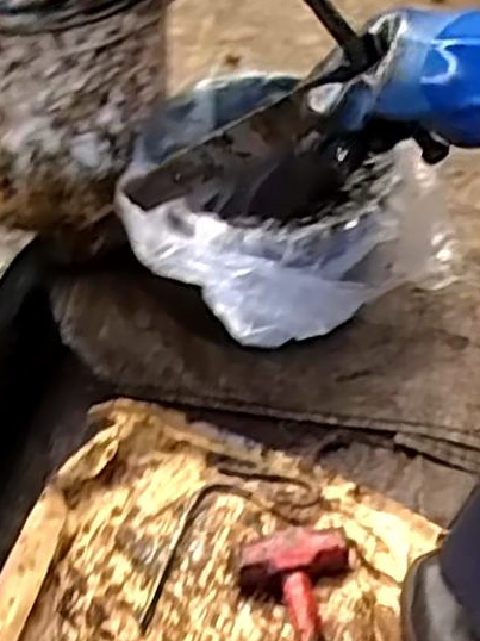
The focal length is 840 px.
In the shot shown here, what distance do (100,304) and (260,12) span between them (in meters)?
0.60

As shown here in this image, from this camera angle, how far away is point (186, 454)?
85.2 centimetres

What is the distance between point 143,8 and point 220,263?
0.26 metres

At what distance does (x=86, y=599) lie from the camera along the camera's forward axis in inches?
29.56

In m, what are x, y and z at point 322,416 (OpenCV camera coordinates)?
(0.087, 0.104, 0.902)

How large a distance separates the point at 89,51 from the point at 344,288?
1.113 ft

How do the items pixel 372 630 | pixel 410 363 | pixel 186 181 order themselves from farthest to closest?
1. pixel 410 363
2. pixel 372 630
3. pixel 186 181

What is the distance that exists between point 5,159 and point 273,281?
0.32m

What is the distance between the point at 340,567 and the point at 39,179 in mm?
515

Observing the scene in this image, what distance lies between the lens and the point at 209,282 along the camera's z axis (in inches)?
32.09

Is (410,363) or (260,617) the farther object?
(410,363)

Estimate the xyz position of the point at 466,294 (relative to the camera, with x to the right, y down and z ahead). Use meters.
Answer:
(0.263, -0.028, 1.014)

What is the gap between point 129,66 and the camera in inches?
34.10

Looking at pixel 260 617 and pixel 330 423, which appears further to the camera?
pixel 330 423

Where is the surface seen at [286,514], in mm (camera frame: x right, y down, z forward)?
(46, 192, 822)

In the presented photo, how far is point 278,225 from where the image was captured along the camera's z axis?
0.83 m

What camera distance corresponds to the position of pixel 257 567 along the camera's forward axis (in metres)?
0.76

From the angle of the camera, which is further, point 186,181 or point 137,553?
point 137,553

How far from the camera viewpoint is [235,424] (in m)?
0.88

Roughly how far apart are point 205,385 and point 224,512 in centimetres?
15.4

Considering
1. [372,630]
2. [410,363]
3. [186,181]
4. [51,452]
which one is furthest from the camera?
[410,363]

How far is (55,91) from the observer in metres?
0.83

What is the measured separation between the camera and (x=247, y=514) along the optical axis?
0.82 meters
